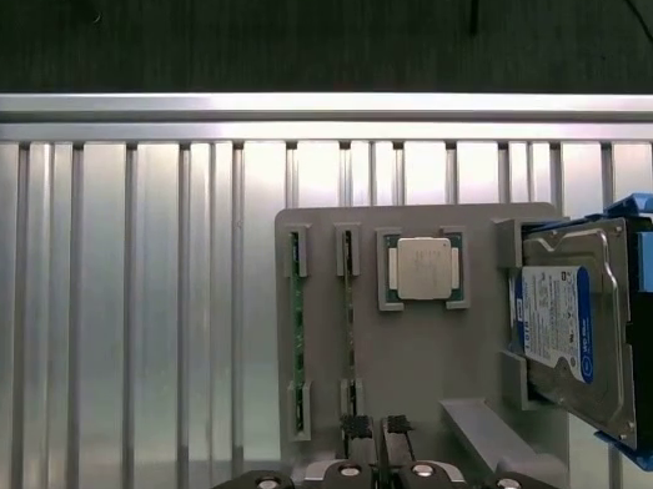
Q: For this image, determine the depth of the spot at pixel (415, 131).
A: 36.8 cm
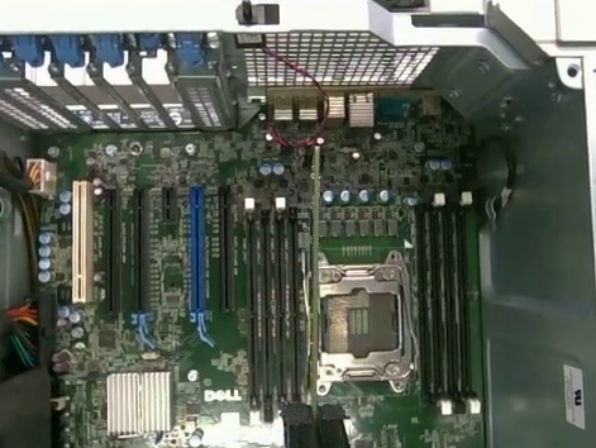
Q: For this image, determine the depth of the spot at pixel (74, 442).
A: 34.7 cm
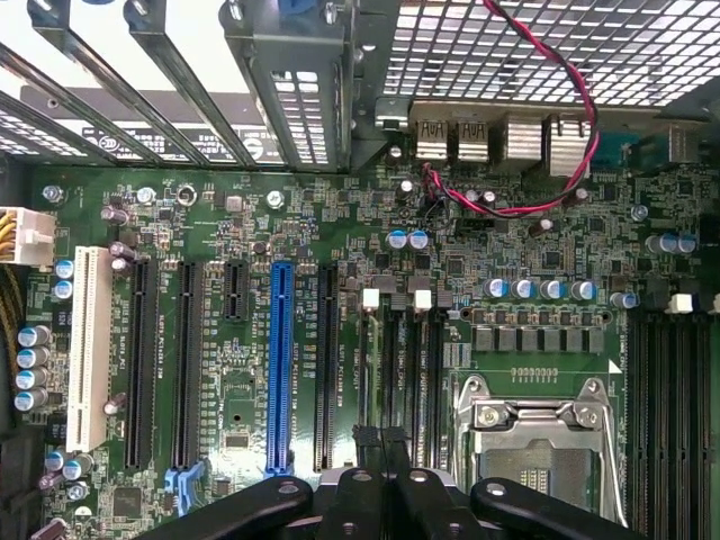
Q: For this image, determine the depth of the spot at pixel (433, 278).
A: 20.4 cm
